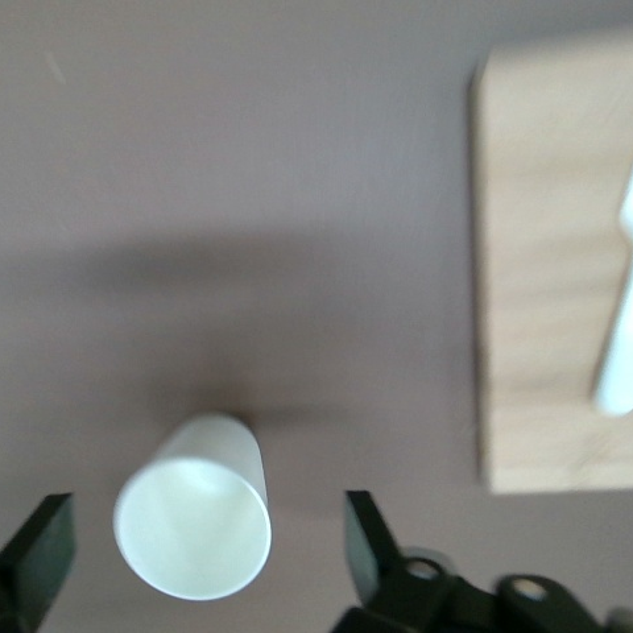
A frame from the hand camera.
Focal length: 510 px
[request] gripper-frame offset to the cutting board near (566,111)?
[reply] right 185 mm, up 157 mm and forward 124 mm
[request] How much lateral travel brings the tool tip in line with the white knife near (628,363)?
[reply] right 231 mm
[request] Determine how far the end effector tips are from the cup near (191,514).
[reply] 148 mm
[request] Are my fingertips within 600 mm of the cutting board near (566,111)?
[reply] yes
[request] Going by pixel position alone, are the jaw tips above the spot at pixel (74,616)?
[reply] yes
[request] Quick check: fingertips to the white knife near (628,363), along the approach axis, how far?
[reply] 125 mm
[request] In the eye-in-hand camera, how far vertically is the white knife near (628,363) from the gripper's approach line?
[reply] up 20 mm
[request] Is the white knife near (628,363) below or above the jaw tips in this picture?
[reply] above
